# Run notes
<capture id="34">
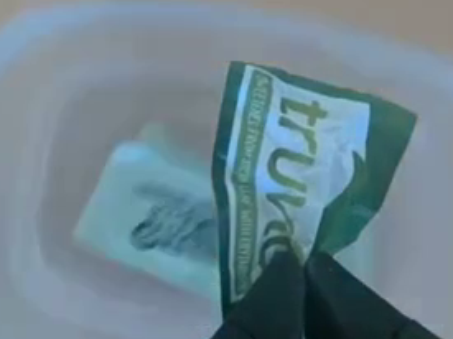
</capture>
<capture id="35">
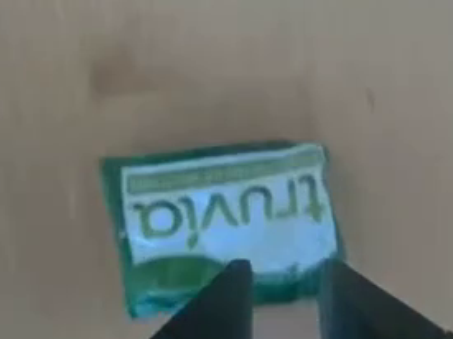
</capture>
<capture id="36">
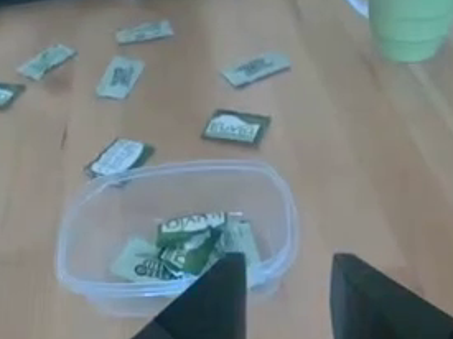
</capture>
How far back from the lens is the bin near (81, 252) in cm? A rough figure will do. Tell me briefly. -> It's roughly 35 cm from the lens.
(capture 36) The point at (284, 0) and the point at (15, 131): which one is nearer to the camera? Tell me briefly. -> Going with the point at (15, 131).
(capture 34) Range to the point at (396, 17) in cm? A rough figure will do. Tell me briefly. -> Roughly 17 cm from the viewpoint.
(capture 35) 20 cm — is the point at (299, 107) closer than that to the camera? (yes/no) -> Yes.
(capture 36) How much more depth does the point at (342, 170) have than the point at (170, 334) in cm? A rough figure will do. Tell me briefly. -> It's 34 cm farther away.
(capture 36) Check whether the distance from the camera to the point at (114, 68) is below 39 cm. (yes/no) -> No.
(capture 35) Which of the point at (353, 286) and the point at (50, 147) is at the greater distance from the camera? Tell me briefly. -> the point at (50, 147)
